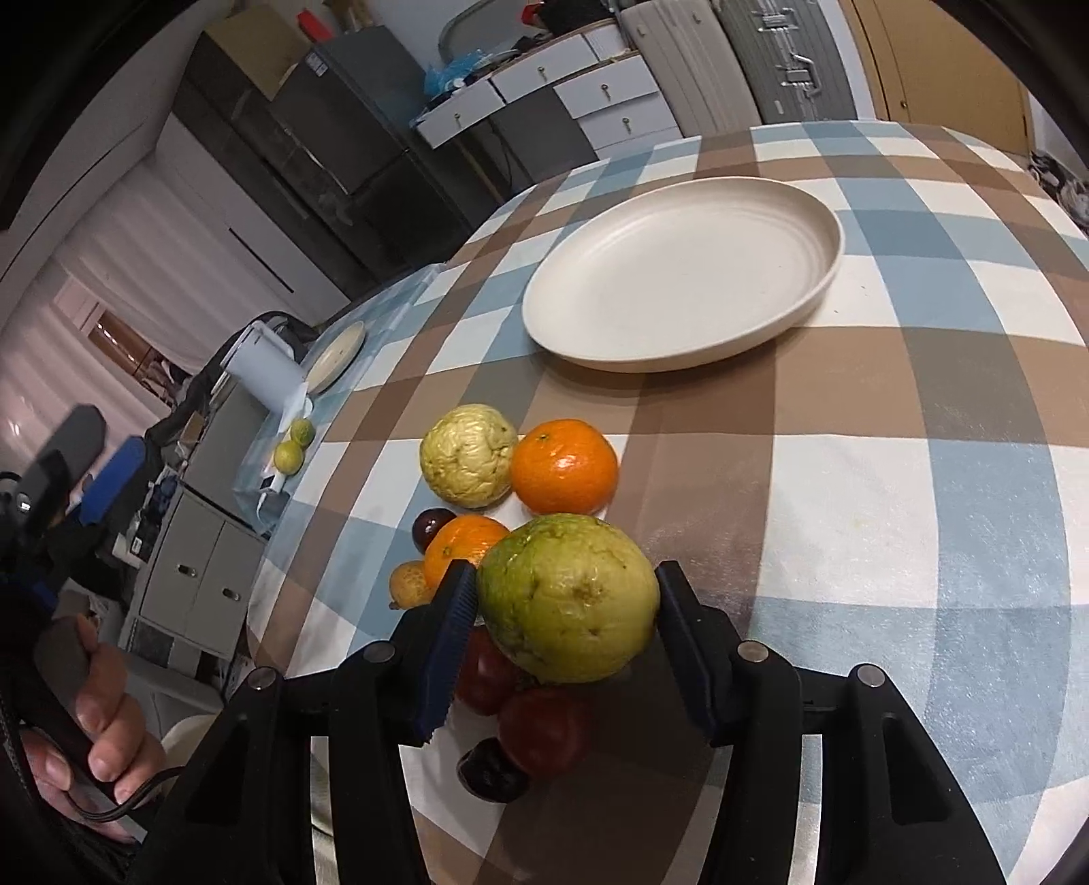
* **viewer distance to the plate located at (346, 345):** 765 mm
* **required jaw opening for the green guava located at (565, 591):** 45 mm
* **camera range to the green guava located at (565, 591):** 93 mm
